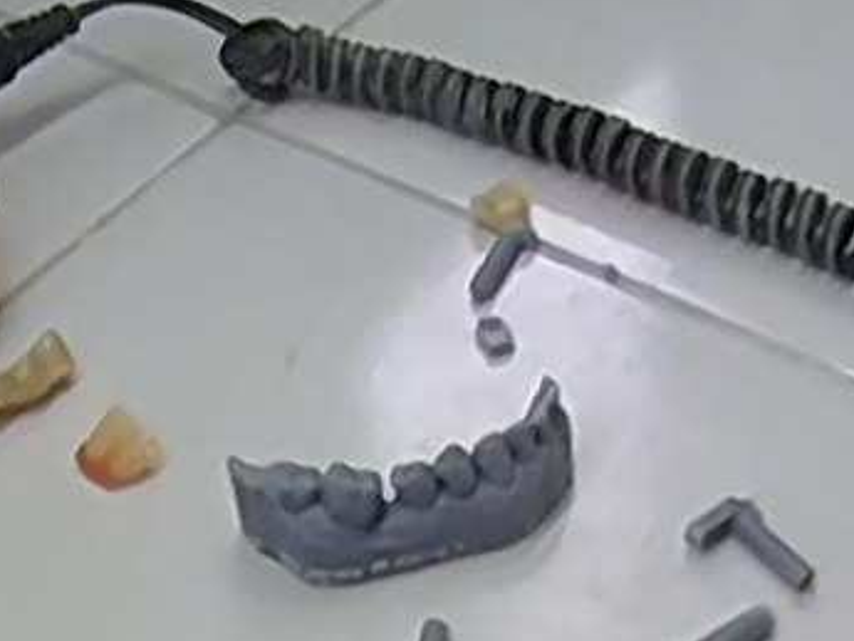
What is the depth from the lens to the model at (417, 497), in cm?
31.6
